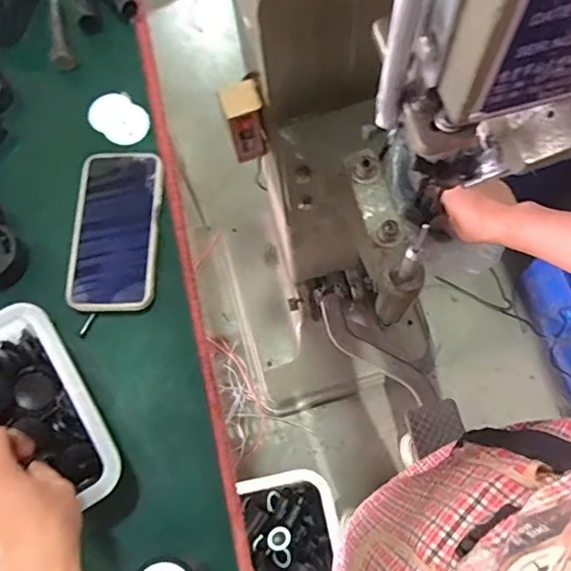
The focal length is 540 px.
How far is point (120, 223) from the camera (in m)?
0.526
